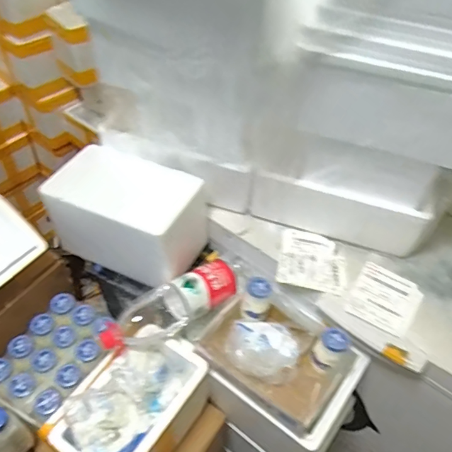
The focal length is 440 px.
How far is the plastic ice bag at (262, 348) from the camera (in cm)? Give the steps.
Endpoints: (225, 351), (300, 351)
True size ≈ 14.0 cm
Apparent size = 300 - 225 = 75 px
Distance = focal length * true size / apparent size = 440 * 14.0 / 75 = 82.1 cm
